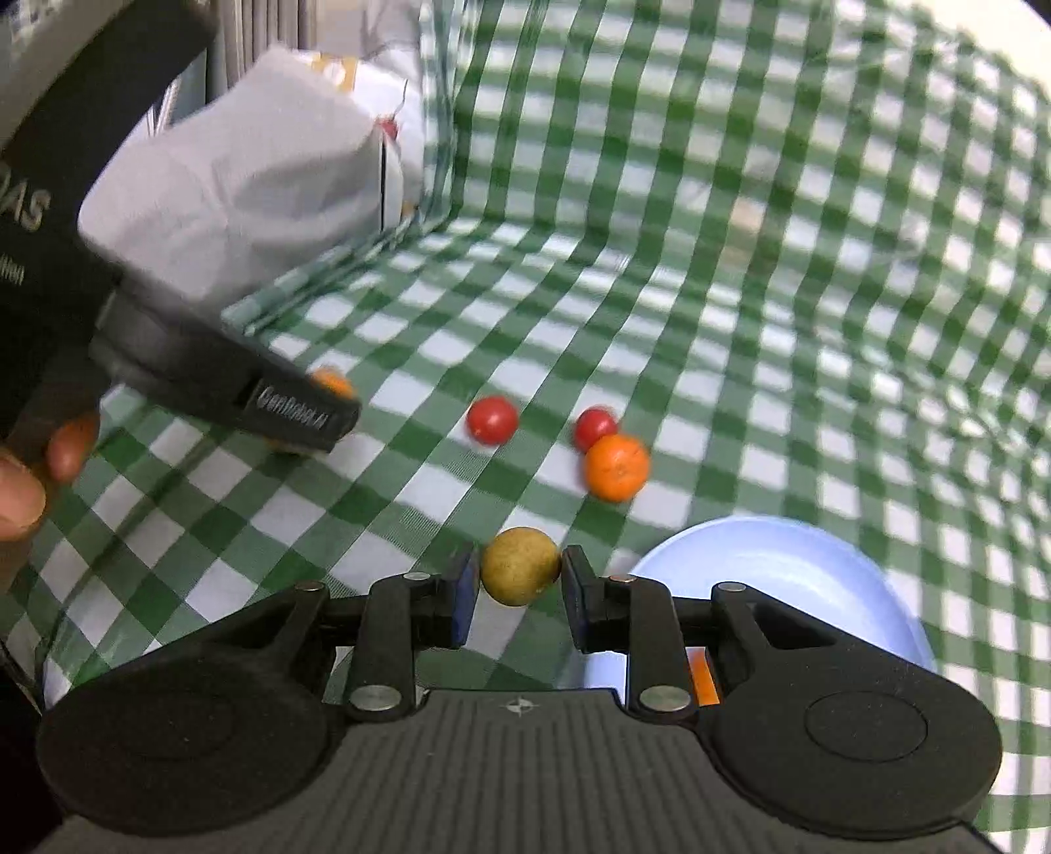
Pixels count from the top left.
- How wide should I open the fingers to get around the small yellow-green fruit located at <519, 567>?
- 2.4 centimetres
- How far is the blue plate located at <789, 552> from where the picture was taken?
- 24.4 centimetres
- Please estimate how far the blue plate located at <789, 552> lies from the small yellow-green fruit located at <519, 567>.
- 18.9 centimetres
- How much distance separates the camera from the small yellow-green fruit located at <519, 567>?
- 13.5 centimetres
